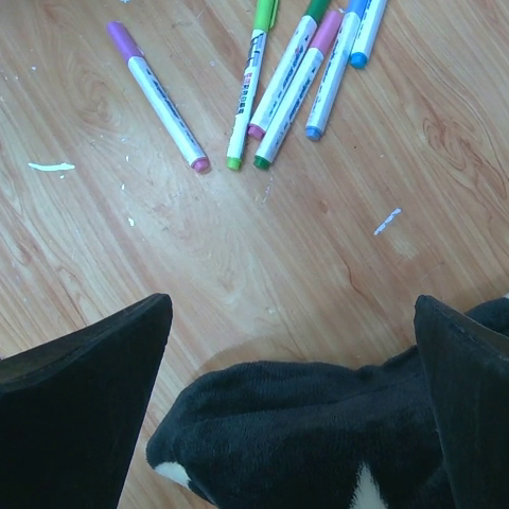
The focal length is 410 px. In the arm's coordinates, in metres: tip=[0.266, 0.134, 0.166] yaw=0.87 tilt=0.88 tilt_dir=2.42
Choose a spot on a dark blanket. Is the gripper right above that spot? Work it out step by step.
Dark blanket: at (277, 435)
Going straight down, the gripper lands at: (293, 280)
Error right in the image: about -0.006 m
Error up in the image: about -0.073 m
Image right, in the arm's axes = (cos(yaw), sin(yaw)) = (cos(0.87), sin(0.87)) = (0.645, 0.764)
Image up, in the arm's axes = (-sin(yaw), cos(yaw)) = (-0.764, 0.645)
Move = error right * image right + error up * image up = -0.006 * (0.645, 0.764) + (-0.073) * (-0.764, 0.645) = (0.052, -0.052) m
Goal = tip + move = (0.266, 0.134) + (0.052, -0.052) = (0.318, 0.082) m
Length of the move = sqrt(0.052^2 + (-0.052)^2) = 0.074 m
Lined up (within 0.02 m)? 0.074 >= 0.02, so no
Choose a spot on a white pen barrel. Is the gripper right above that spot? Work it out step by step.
White pen barrel: at (145, 79)
Going straight down, the gripper lands at: (293, 280)
Error right in the image: about -0.105 m
Error up in the image: about 0.143 m
Image right, in the arm's axes = (cos(yaw), sin(yaw)) = (cos(0.87), sin(0.87)) = (0.645, 0.764)
Image up, in the arm's axes = (-sin(yaw), cos(yaw)) = (-0.764, 0.645)
Move = error right * image right + error up * image up = -0.105 * (0.645, 0.764) + 0.143 * (-0.764, 0.645) = (-0.177, 0.012) m
Goal = tip + move = (0.266, 0.134) + (-0.177, 0.012) = (0.089, 0.146) m
Length of the move = sqrt((-0.177)^2 + 0.012^2) = 0.177 m
Lined up (within 0.02 m)? 0.177 >= 0.02, so no
